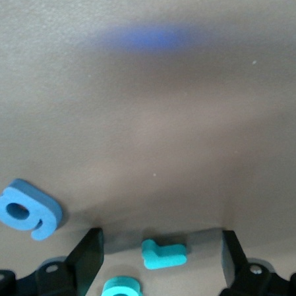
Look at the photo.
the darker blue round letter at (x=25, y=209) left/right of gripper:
Left
